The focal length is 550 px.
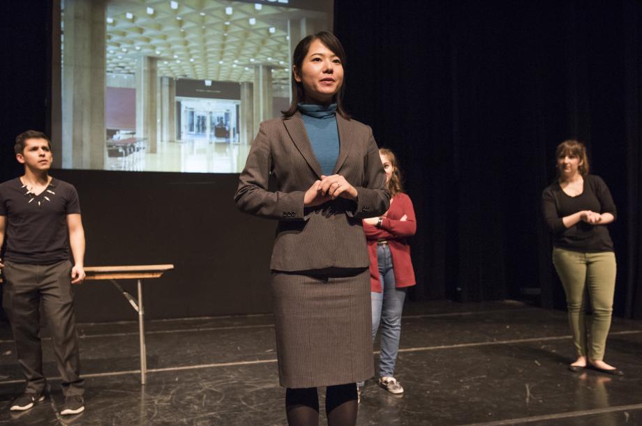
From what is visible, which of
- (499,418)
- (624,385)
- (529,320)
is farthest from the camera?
(529,320)

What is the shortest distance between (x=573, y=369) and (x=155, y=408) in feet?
8.27

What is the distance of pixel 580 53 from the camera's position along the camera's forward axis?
580 centimetres

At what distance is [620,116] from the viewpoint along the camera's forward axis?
543 cm

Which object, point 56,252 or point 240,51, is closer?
point 56,252

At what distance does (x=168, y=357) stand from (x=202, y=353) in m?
0.25

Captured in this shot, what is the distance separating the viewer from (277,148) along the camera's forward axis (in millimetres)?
1517

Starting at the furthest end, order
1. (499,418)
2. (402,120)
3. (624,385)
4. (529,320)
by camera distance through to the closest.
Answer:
(402,120) → (529,320) → (624,385) → (499,418)

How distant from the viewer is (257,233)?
5715 millimetres

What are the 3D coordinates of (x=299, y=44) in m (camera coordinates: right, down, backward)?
(-0.06, -0.47, -1.54)

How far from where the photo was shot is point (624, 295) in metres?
5.41

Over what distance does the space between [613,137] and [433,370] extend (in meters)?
3.43

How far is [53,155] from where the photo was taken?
505cm

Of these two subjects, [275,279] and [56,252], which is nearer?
[275,279]

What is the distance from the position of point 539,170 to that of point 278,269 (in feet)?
18.1

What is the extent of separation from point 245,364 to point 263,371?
223 millimetres

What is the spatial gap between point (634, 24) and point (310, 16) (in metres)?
3.09

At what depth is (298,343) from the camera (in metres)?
1.49

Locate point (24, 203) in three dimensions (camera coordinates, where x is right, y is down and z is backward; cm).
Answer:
(-155, -5, -289)

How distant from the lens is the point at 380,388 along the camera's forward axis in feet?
10.3

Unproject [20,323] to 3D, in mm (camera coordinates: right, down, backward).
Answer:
(-1594, 589, -2941)

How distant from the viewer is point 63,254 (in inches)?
117

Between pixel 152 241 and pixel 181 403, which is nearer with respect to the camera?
pixel 181 403
